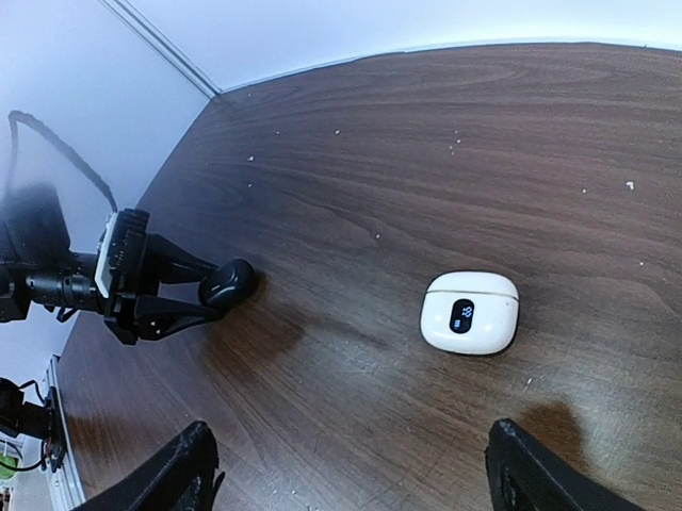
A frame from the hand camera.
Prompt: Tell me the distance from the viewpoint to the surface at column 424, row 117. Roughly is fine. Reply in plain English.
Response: Its depth is about 0.30 m.

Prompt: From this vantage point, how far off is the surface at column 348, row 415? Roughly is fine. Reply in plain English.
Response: Approximately 0.21 m.

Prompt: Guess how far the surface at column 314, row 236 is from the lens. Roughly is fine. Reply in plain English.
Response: The depth is 0.31 m.

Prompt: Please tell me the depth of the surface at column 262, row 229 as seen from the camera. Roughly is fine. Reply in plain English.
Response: About 0.35 m.

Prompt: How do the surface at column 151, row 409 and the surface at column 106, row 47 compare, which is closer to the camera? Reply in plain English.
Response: Pretty sure it's the surface at column 151, row 409.

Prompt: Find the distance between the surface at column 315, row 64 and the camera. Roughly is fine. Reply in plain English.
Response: 0.51 m, roughly.

